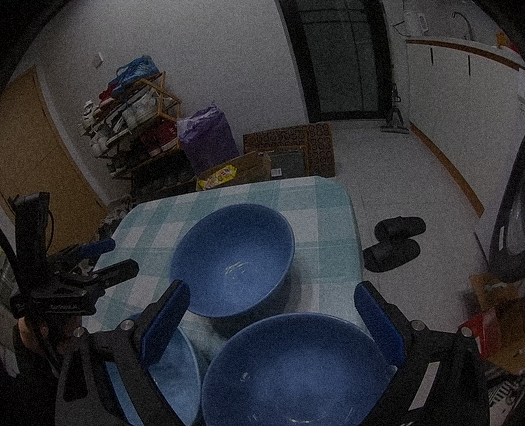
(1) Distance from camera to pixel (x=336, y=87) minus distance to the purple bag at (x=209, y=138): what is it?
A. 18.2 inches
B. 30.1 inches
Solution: A.
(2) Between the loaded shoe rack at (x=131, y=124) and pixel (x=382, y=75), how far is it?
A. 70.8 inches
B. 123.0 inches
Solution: A.
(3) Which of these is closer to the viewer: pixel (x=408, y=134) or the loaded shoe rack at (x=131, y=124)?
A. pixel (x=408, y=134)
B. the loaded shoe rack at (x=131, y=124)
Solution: B.
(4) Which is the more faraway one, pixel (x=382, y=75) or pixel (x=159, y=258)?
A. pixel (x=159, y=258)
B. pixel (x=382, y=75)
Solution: B.
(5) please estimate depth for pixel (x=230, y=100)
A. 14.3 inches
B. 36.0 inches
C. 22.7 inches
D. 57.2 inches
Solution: B.
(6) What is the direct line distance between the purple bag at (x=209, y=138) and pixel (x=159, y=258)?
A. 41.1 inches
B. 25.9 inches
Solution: B.
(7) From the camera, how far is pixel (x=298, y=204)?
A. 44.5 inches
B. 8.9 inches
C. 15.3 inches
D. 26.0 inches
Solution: C.
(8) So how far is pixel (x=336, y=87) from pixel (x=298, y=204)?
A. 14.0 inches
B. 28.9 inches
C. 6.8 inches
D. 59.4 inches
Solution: D.
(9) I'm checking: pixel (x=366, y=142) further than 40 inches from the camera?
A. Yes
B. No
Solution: A.
